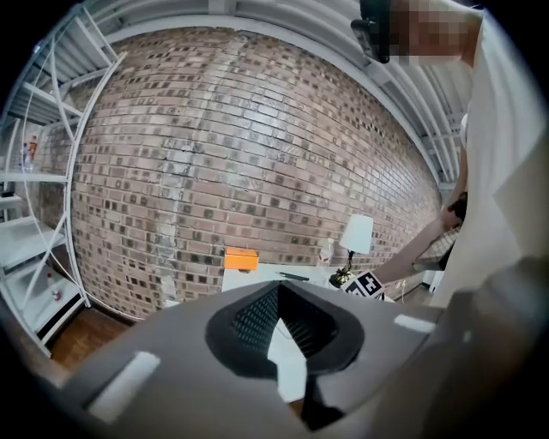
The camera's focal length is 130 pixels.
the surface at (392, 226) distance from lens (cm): 101.8
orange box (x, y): (241, 258)
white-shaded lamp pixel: (358, 234)
